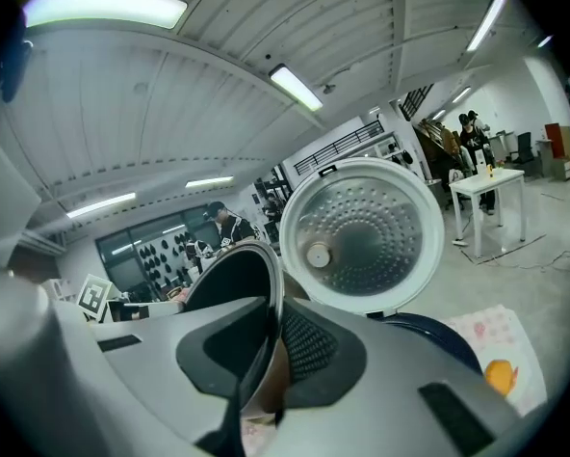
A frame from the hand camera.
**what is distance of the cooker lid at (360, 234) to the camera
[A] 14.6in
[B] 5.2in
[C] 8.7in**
C

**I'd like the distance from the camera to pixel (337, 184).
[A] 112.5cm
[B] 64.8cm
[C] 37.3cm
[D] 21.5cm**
D

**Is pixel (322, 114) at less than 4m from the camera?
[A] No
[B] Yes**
B

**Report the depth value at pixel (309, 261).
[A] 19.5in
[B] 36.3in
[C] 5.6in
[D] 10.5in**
D

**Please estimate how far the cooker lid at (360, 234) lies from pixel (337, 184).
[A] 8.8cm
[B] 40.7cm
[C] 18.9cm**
A

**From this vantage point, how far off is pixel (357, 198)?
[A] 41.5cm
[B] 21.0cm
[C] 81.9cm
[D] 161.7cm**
B

